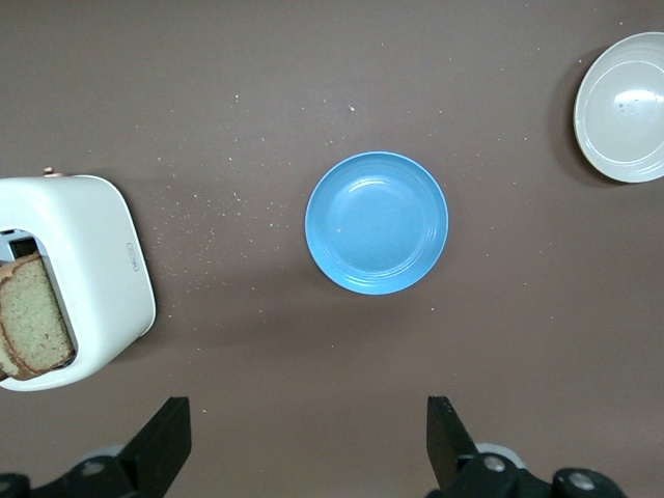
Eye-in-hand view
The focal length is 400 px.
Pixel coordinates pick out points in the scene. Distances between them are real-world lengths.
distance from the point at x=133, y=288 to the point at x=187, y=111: 242 mm
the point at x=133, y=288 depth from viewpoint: 505 mm
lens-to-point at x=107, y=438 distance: 606 mm
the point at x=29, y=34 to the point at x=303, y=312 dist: 503 mm
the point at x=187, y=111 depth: 531 mm
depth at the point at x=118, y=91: 521 mm
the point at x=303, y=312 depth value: 592 mm
